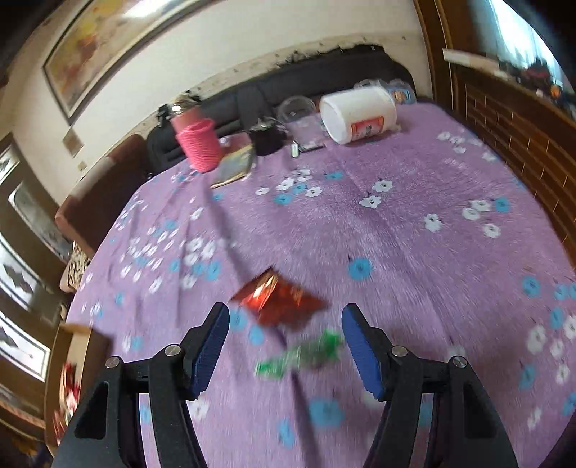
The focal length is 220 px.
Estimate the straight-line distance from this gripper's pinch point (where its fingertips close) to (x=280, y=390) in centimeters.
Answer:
7.6

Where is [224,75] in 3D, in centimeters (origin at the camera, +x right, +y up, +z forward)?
(-41.5, 119.4, 113.4)

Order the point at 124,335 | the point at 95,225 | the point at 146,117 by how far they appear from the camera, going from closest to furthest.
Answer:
the point at 124,335
the point at 95,225
the point at 146,117

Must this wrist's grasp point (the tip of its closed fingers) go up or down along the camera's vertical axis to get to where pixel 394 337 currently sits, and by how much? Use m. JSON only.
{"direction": "down", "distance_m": 0.032}

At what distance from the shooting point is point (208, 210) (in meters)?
0.322

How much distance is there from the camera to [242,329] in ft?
0.625

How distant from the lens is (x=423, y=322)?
14.0 cm

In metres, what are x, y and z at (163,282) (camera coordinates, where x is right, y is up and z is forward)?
(-0.164, -0.046, 0.266)

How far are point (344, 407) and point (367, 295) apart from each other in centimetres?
9.3

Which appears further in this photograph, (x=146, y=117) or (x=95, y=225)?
(x=146, y=117)

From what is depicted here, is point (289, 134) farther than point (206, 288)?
Yes

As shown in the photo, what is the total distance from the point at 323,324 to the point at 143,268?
297 mm

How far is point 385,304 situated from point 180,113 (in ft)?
1.579

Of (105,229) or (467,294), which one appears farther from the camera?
(105,229)

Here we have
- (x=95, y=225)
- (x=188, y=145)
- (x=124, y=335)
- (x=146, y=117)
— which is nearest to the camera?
(x=124, y=335)

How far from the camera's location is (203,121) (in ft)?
1.269

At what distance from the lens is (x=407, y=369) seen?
0.201 ft

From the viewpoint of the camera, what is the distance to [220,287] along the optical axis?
8.98 inches

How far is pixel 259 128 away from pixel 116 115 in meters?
1.915

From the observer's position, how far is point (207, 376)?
0.073 m

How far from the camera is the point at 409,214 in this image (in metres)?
0.204

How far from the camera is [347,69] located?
923 millimetres

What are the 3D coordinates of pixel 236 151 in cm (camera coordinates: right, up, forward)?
(-10.6, 21.1, 44.3)

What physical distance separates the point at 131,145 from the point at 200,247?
1.741 metres

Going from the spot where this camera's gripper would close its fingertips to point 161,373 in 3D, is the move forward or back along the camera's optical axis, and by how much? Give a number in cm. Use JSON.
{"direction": "back", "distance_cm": 7.1}

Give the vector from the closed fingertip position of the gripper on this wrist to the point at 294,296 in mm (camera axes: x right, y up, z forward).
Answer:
(7, -2, 44)

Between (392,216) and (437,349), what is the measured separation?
0.458 ft
